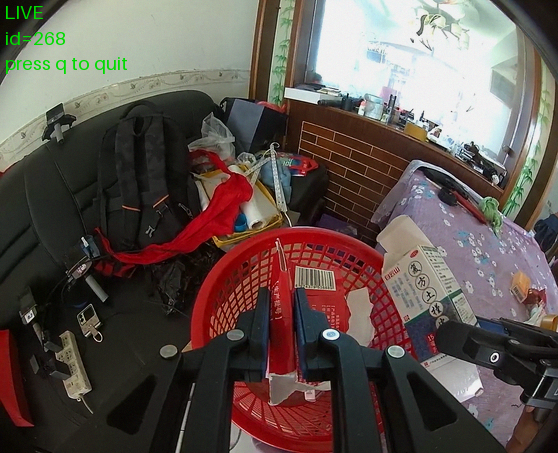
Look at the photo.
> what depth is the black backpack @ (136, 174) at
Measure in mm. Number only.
516
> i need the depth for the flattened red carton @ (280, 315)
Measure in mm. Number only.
101
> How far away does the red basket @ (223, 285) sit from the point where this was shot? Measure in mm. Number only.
175
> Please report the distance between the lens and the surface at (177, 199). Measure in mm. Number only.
587
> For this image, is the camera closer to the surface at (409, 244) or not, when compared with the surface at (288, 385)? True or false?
False.
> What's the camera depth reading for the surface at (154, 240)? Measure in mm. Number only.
564
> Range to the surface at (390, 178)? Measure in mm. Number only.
850
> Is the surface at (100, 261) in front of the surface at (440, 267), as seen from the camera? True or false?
False.
